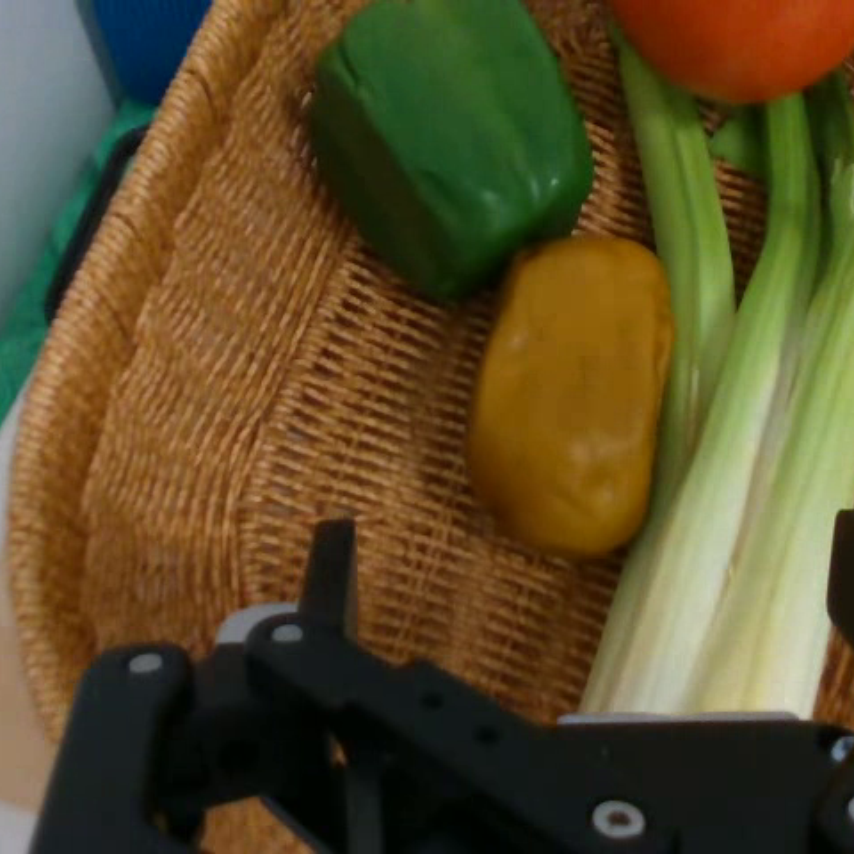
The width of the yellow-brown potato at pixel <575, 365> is 4.9 centimeters.
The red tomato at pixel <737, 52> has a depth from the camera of 31.1 centimeters.
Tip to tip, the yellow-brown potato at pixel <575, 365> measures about 8.8 centimeters.
